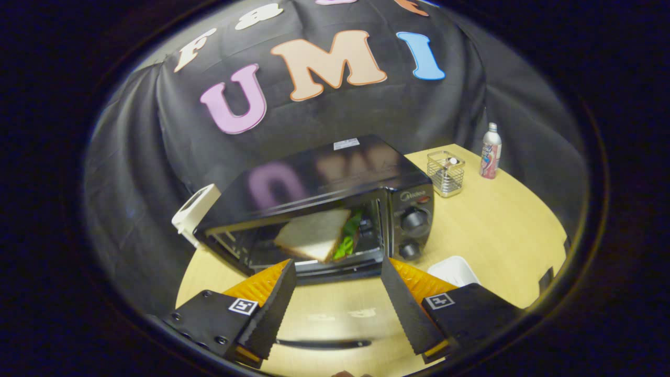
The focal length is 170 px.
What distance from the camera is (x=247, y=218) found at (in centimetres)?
17.8

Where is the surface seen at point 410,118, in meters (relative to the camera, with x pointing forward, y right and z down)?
(0.582, 0.284, -0.356)

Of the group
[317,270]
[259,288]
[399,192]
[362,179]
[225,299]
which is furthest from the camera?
[317,270]

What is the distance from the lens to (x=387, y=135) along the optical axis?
0.628 meters

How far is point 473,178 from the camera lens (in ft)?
1.499

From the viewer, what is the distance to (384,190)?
0.167m

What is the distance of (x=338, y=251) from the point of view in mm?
239

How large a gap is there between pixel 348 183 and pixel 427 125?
0.641m

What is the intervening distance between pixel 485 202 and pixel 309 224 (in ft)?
1.543

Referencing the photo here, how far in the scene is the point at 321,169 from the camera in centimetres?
23.4

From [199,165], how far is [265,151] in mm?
379

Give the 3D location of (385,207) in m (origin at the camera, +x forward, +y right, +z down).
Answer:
(0.179, 0.049, 0.014)

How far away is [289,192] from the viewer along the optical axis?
0.660 feet

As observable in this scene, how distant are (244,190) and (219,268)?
314 mm

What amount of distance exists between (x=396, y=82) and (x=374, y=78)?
8.8 cm

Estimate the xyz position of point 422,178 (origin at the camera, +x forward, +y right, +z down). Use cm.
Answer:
(16.7, 8.8, -2.1)

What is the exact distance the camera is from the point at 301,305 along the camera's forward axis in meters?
0.238

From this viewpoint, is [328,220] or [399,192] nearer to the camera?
[399,192]

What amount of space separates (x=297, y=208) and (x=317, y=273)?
0.565 ft

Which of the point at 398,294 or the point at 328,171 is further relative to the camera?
the point at 328,171

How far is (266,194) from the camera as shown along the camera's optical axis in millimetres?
215

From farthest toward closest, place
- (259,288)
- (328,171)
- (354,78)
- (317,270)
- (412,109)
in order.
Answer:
(412,109)
(354,78)
(317,270)
(328,171)
(259,288)

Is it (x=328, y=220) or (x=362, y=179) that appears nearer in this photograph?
(x=362, y=179)
